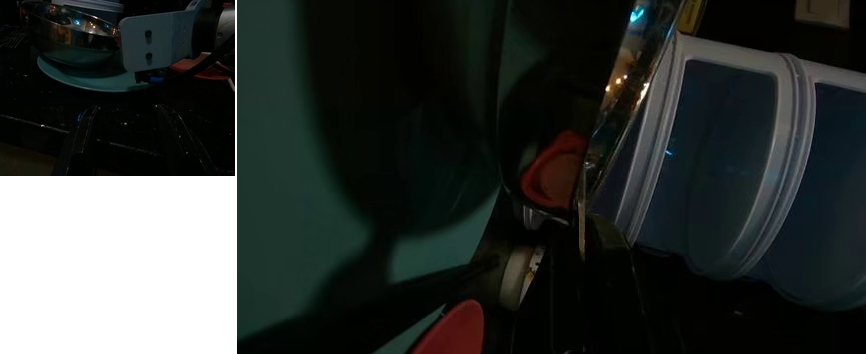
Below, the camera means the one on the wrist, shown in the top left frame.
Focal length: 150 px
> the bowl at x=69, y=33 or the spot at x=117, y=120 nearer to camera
The spot at x=117, y=120
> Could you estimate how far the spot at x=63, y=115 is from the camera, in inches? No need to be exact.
6 inches
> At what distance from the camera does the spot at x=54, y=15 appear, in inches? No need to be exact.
11 inches
